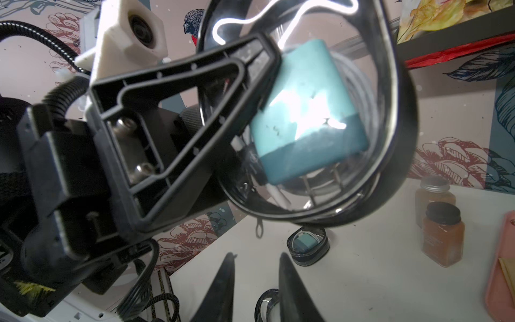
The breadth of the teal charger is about 3.9 cm.
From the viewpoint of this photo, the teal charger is 6.7 cm away.
